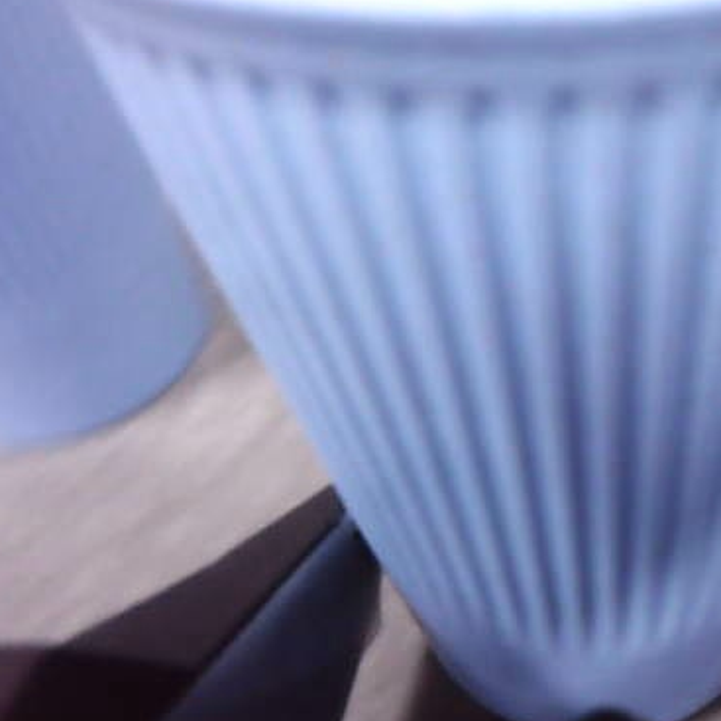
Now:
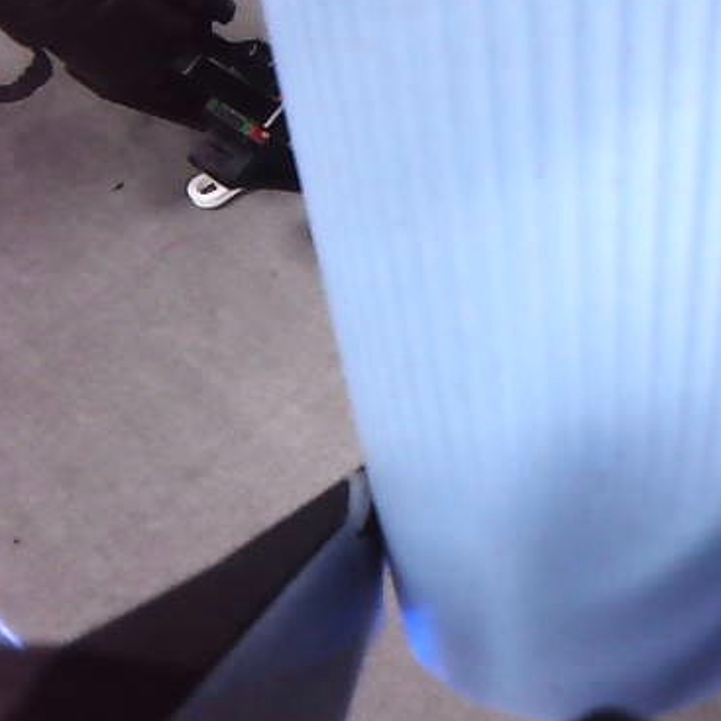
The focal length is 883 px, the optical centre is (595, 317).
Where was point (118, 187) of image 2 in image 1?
out of view
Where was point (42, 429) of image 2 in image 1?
out of view
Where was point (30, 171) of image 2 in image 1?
out of view
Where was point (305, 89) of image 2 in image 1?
moved
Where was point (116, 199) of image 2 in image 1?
out of view
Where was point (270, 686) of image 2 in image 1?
on the gripper
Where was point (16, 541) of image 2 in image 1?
out of view
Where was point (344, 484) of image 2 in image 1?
on the gripper
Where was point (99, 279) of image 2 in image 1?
out of view
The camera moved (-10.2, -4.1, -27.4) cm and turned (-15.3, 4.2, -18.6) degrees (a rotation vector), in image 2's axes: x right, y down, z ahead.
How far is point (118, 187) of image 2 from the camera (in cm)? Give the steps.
Same point in image 1: out of view, so can't triangulate
Estimated depth ≈ 42.2 cm
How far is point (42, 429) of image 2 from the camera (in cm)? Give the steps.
Same point in image 1: out of view, so can't triangulate
Estimated depth ≈ 35.9 cm
